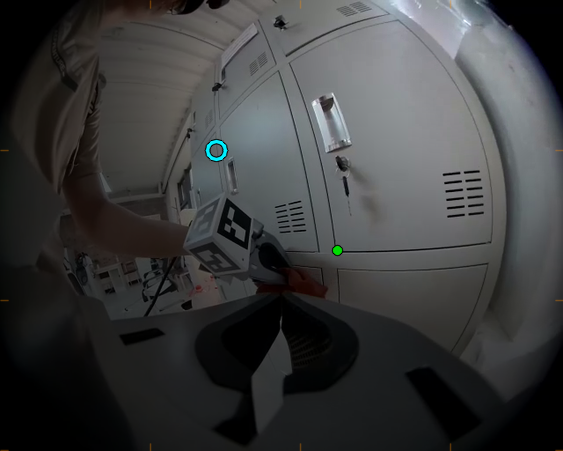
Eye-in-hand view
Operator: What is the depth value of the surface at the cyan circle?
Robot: The depth is 39.3 cm.
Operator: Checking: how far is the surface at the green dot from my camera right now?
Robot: Close to 21.8 cm.
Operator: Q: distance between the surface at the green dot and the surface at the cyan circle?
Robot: Roughly 47.3 cm.
